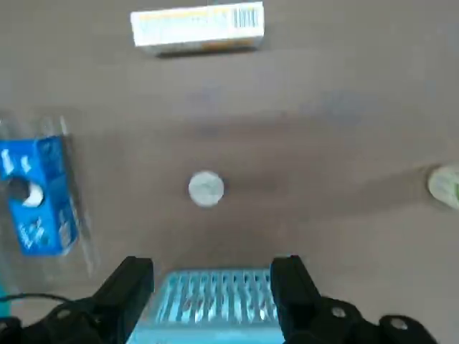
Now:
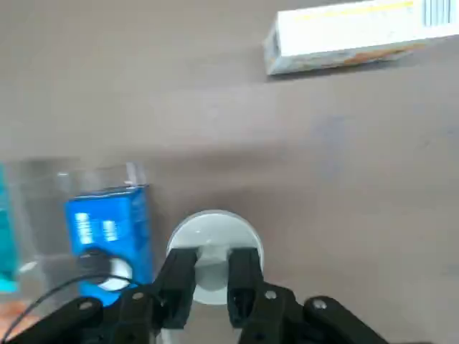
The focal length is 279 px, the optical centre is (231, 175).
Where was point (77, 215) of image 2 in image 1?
[3, 152]
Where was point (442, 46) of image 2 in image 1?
[292, 37]
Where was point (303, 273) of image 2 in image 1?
[189, 208]
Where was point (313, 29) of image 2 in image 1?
[155, 27]
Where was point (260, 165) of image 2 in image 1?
[152, 124]
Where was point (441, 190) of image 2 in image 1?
[293, 151]
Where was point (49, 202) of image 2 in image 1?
out of view
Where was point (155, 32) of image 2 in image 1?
[65, 14]
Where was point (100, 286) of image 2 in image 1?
[23, 203]
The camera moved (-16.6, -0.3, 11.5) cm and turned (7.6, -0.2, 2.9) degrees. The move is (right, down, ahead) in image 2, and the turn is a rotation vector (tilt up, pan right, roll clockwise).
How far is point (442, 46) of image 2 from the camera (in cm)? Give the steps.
Same point in image 1: (292, 37)
Lens distortion: small
Corrected for the turn = (292, 37) rotated by (-7.6, 0.2, -2.9) degrees = (284, 78)
Parallax in x = 284 - 442 = -158 px
Pixels from centre = 284 - 231 = 53 px
Depth = (focal length · move right - pixels from centre · move ahead) / parallax = (279 · (-16.6) - 53 · 11.5) / (-158) = (-4631.4 - 609.5) / (-158) = -5240.9 / (-158) = 33.2 cm
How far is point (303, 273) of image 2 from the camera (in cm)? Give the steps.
Same point in image 1: (189, 208)
Lens distortion: small
Corrected for the turn = (189, 208) rotated by (-7.6, 0.2, -2.9) degrees = (192, 248)
Parallax in x = 192 - 303 = -111 px
Pixels from centre = 192 - 231 = -39 px
Depth = (focal length · move right - pixels from centre · move ahead) / parallax = (279 · (-16.6) - (-39) · 11.5) / (-111) = (-4631.4 - (-448.5)) / (-111) = -4182.9 / (-111) = 37.7 cm
